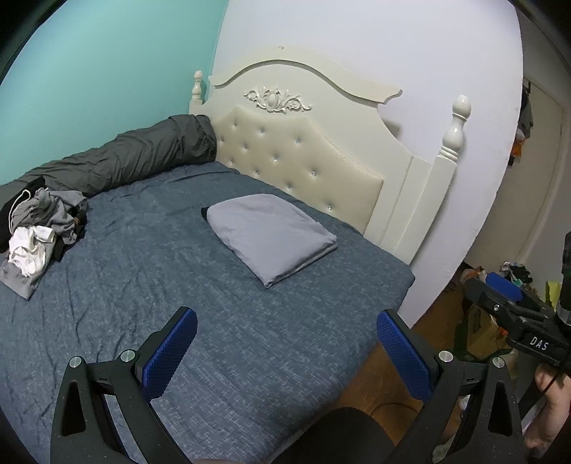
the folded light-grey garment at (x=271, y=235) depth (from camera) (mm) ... 622
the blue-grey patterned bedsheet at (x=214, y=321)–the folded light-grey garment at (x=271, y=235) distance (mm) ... 290
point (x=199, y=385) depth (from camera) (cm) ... 30
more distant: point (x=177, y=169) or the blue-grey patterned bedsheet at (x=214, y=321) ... point (x=177, y=169)
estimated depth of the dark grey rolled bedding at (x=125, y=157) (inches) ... 31
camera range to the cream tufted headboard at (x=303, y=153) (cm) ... 80
